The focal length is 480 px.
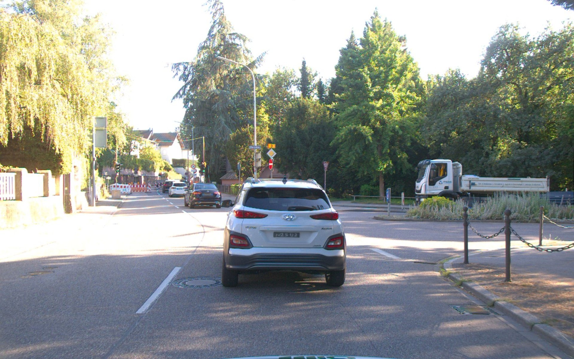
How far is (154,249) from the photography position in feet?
35.3

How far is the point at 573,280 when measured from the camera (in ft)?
23.7

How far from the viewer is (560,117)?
32.8 metres

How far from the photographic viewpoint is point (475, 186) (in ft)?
79.6

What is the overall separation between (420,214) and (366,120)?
2088 centimetres

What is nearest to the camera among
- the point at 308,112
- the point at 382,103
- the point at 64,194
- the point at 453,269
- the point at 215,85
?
the point at 453,269

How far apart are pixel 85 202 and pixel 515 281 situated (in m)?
27.8

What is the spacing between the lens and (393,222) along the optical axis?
1951cm

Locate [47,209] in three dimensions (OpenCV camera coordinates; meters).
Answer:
(-9.12, 1.19, 18.07)

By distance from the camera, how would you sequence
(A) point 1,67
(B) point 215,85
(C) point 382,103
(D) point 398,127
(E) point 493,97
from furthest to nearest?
(B) point 215,85
(C) point 382,103
(D) point 398,127
(E) point 493,97
(A) point 1,67

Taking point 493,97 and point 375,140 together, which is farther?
point 375,140

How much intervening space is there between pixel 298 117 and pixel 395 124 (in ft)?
29.5

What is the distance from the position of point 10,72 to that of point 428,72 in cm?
3897

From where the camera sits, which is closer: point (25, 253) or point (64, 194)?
point (25, 253)

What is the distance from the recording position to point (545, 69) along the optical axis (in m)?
32.8

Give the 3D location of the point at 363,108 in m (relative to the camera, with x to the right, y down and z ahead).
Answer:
(5.69, -5.14, 38.30)

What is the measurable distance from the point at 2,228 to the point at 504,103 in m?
30.9

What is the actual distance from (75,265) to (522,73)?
32944 millimetres

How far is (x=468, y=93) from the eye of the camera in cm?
3537

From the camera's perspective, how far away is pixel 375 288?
22.8 ft

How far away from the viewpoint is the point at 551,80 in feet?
116

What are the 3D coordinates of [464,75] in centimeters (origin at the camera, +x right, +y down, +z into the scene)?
(1310, -732, 3660)

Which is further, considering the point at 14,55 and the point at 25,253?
the point at 14,55
